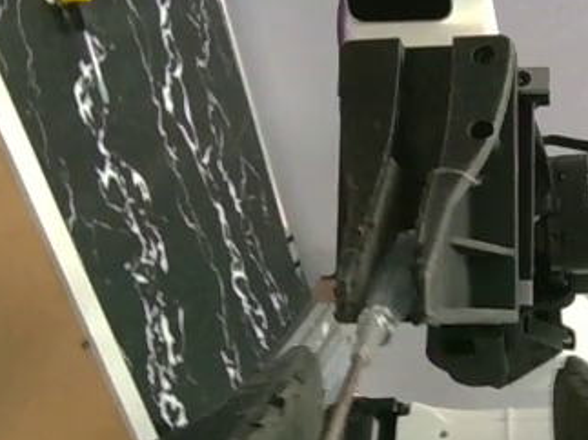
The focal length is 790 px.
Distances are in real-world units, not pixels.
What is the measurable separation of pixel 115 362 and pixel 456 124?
0.329m

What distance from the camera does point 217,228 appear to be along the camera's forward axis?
0.705 meters

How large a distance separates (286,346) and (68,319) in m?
0.342

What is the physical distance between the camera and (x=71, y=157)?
1.790ft

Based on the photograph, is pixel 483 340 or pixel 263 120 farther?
pixel 263 120

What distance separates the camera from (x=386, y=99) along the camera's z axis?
269mm

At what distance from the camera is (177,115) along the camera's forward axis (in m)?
0.676

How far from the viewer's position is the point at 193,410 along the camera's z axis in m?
0.623

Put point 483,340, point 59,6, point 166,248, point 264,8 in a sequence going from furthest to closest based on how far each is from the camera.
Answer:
1. point 264,8
2. point 166,248
3. point 59,6
4. point 483,340

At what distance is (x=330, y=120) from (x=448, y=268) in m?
0.645

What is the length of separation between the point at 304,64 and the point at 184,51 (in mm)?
177

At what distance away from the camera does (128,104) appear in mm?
613

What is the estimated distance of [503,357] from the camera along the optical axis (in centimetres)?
37.6

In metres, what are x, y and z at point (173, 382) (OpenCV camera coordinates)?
(-0.086, 0.122, 0.606)

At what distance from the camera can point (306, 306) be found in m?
0.849

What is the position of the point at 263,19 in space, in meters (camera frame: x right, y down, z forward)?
(-0.028, -0.206, 0.842)

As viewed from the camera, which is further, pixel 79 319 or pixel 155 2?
pixel 155 2

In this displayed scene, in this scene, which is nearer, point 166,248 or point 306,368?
point 306,368

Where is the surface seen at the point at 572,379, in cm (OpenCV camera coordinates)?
(4.5, 2.6, 12.2)

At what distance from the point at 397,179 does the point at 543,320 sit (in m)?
0.187

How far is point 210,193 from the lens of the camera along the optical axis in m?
0.701

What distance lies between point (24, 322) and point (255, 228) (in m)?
0.337

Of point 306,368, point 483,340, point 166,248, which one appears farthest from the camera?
point 166,248
